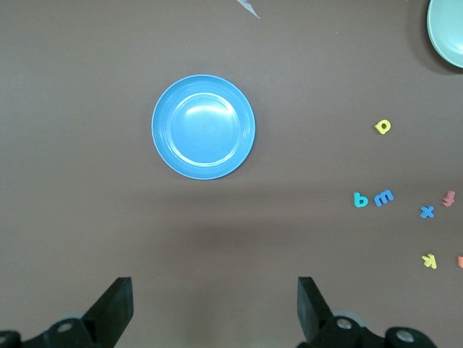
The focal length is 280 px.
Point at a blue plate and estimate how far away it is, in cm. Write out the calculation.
Position in the image: (203, 126)
Edges: (203, 75), (203, 179)
Size in pixels = 179 − 75 = 104 px
True size ≈ 19.7 cm
Distance from the camera = focal length × true size ÷ size in pixels = 280 × 19.7 ÷ 104 = 53.0 cm
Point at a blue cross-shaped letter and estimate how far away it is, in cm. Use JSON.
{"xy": [427, 213], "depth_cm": 58.5}
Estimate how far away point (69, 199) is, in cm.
58.0
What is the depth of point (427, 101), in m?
0.55
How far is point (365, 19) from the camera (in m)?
0.52
